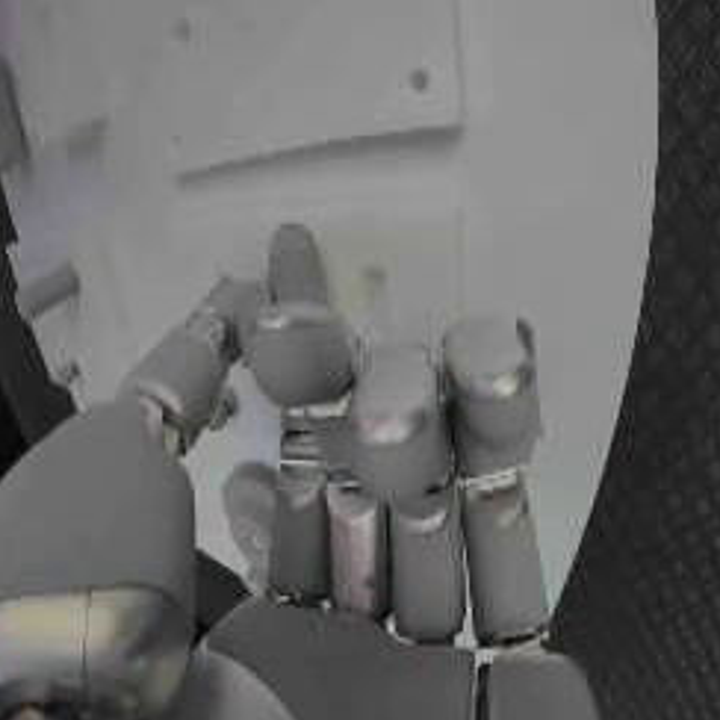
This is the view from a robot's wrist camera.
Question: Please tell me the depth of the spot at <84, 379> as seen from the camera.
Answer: 230 mm.

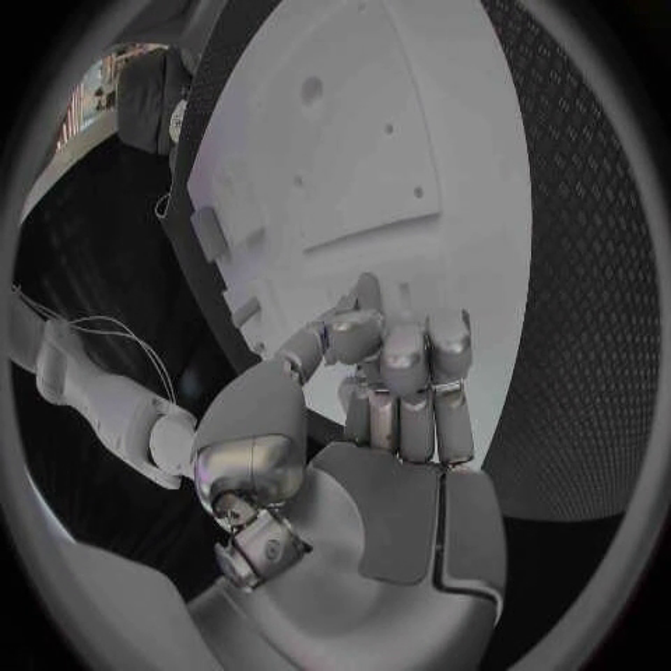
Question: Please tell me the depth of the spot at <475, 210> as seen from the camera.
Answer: 77 mm.

